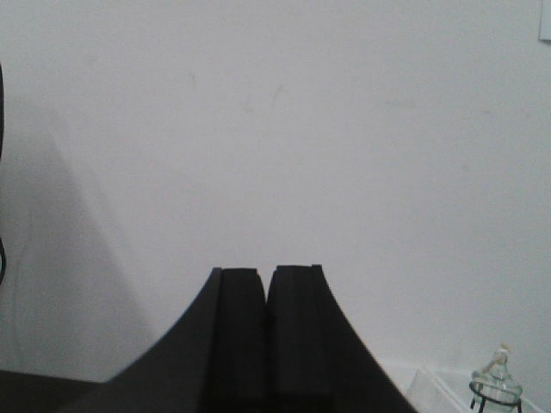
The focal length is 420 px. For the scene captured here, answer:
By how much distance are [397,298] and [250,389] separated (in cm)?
84.9

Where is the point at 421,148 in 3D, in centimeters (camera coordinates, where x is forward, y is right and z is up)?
(86.4, 31.3, 8.4)

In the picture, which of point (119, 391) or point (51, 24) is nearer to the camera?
point (119, 391)

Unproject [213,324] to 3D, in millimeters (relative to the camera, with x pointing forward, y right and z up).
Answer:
(88, -11, -28)

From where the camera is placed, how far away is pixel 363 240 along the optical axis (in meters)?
0.857

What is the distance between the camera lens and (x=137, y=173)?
0.832 m

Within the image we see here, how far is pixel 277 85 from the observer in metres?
0.846

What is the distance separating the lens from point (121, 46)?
32.78 inches

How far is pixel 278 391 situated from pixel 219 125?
2.593ft

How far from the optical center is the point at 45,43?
0.826m

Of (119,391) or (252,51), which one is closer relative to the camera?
(119,391)

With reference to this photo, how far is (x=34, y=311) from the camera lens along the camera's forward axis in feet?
2.682

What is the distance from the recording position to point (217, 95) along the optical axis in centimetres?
84.1

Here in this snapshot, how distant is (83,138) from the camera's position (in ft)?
2.715

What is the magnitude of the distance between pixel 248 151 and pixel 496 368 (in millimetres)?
585

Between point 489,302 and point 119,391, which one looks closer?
point 119,391

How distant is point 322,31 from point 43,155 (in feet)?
1.954

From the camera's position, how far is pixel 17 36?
32.48 inches

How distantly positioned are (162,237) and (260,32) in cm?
44.9

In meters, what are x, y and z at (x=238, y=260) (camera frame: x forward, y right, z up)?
(0.841, -0.055, -0.140)

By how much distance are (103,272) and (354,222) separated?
0.501 m
